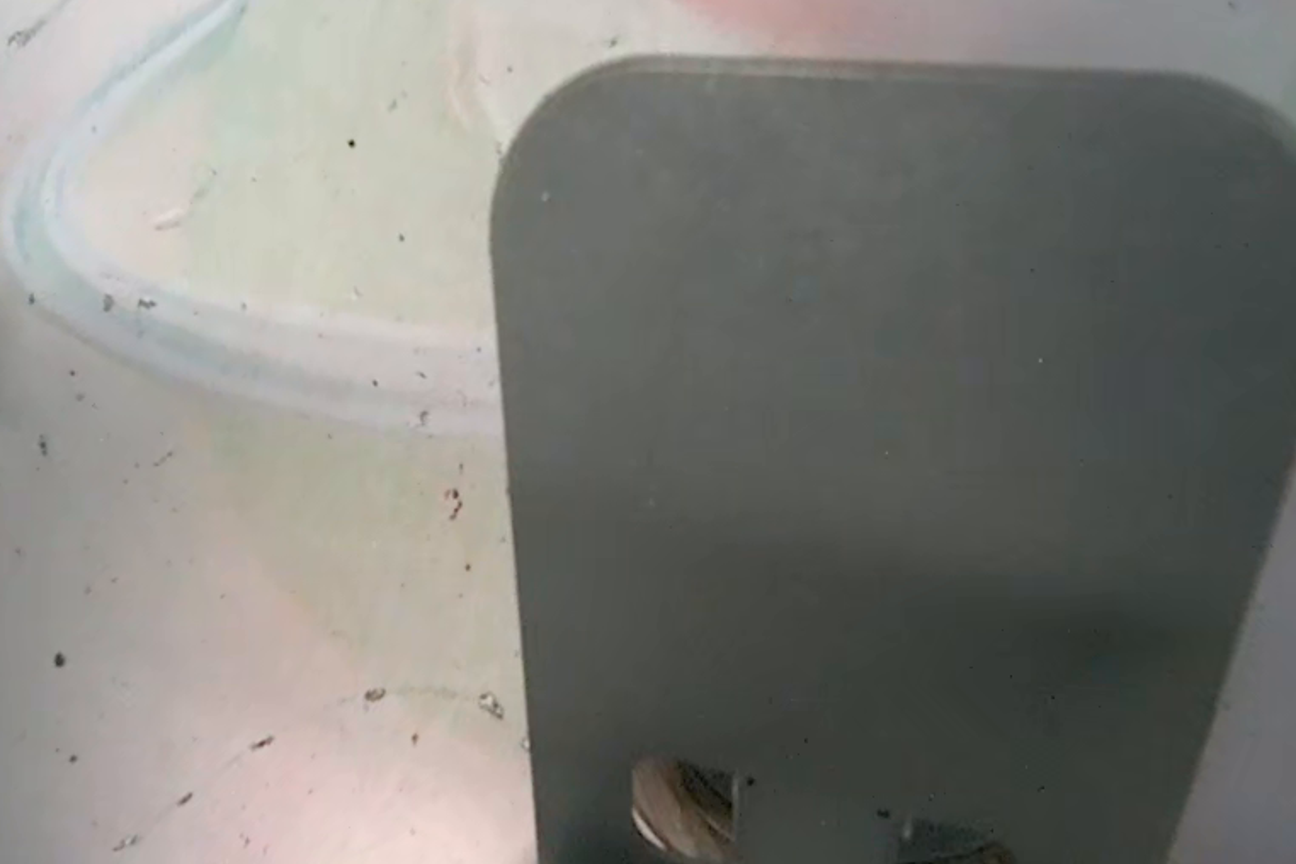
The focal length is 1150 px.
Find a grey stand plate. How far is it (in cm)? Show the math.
Position in the image: (922, 325)
Endpoints: (508, 433), (1230, 649)
Span in pixels = √((1230 - 508)² + (649 - 433)²) = 754 px
Actual span ≈ 6.7 cm
Depth = focal length · actual span / span in pixels = 1150 · 6.7 / 754 = 10.2 cm
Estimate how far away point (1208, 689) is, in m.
0.102
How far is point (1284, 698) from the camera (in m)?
0.163
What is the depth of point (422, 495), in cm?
20.4
